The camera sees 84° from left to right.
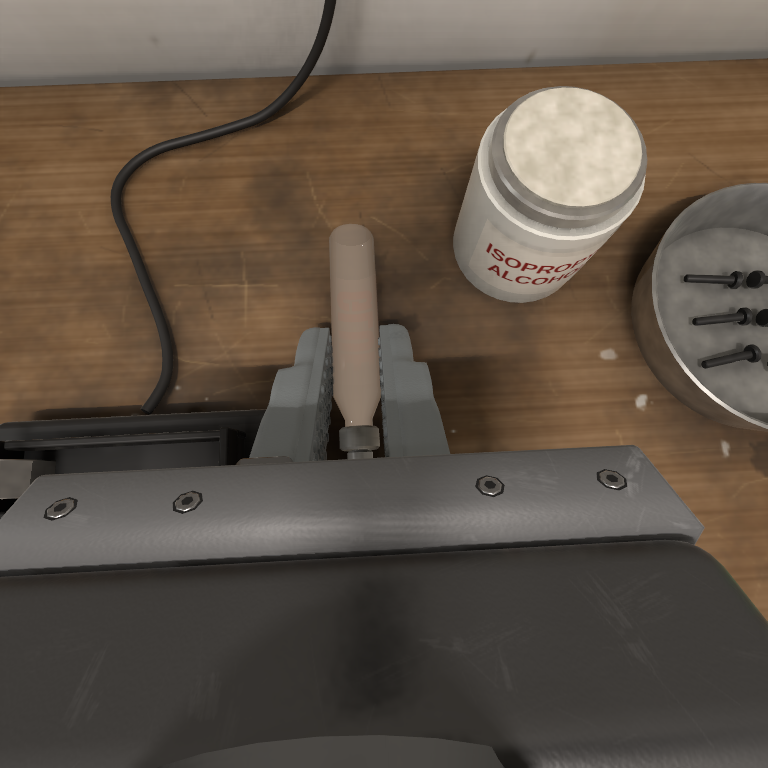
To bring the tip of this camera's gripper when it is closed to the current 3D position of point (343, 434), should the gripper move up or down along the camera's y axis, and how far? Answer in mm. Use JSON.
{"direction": "down", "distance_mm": 31}

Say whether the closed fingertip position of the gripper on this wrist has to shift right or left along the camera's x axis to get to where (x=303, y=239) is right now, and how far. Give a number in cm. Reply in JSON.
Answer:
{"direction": "left", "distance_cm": 2.4}

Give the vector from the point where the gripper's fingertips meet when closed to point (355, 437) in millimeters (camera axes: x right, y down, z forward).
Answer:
(1, 32, -15)

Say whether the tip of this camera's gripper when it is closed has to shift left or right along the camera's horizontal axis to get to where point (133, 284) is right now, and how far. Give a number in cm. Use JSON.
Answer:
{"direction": "left", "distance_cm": 9.6}

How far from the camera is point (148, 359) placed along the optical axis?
17.4cm

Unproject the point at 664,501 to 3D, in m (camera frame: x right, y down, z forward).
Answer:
(0.045, 0.019, 0.068)

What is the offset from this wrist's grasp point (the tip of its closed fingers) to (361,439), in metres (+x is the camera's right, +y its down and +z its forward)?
(0.003, 0.033, -0.016)

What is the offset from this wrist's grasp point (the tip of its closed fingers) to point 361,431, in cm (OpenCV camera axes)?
(0.3, 3.0, -1.5)

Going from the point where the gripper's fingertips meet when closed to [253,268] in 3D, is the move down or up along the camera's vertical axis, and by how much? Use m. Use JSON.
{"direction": "up", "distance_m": 0.036}

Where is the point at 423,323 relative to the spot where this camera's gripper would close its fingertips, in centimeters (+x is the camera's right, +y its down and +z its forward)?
(2.7, -1.2, 1.5)

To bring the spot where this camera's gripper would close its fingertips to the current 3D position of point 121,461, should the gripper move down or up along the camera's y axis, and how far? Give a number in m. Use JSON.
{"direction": "down", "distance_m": 0.040}

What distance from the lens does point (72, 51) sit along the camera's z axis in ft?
0.633

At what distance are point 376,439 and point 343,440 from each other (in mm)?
12

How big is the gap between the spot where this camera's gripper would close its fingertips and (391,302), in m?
0.030

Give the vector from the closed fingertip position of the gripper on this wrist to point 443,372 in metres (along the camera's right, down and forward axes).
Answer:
(0.035, 0.009, 0.010)

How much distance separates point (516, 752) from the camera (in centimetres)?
4.2

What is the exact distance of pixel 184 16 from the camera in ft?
0.593

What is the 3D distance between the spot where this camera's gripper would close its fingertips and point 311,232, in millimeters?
62
